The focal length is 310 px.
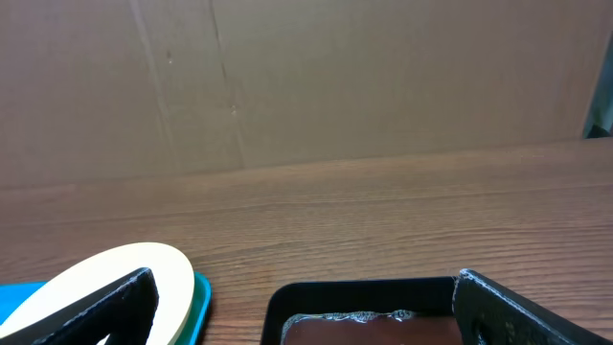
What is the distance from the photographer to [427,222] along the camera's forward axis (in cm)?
41.1

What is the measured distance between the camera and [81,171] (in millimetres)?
690

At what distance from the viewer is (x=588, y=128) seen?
597 millimetres

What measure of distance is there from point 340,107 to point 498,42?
299 mm

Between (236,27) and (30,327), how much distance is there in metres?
0.58

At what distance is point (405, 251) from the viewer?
0.37 metres

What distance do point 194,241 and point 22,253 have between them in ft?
0.89

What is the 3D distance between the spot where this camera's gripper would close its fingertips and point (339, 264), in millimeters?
279

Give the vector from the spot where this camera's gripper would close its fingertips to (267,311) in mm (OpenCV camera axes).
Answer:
(-30, 84, 166)

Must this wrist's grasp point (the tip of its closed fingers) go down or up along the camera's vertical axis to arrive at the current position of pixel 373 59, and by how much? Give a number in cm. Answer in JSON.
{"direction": "up", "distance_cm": 23.9}

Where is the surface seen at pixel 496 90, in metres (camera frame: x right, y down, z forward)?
(0.362, -0.151, 0.578)

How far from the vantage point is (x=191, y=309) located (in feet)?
1.00

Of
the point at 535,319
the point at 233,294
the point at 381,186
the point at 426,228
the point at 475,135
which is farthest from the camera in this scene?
the point at 475,135

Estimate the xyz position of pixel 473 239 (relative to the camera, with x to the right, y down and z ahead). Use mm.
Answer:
(204, 81, 372)

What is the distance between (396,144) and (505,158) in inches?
7.57

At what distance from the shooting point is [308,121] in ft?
2.03

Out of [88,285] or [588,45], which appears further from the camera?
[588,45]

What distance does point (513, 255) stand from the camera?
34.0 centimetres

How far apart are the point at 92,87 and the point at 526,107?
849 mm

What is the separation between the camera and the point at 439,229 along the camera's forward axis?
15.59 inches

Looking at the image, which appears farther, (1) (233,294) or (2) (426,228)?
(2) (426,228)

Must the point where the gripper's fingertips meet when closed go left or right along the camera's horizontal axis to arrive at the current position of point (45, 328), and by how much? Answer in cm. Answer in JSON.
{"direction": "left", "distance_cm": 5.0}

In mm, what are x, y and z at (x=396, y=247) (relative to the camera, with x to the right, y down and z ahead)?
(112, 92, 376)

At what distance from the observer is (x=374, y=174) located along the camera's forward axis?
0.56 m

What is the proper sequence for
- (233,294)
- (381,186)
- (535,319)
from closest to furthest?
(535,319) → (233,294) → (381,186)

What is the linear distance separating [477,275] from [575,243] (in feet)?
1.21

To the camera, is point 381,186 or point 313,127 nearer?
point 381,186
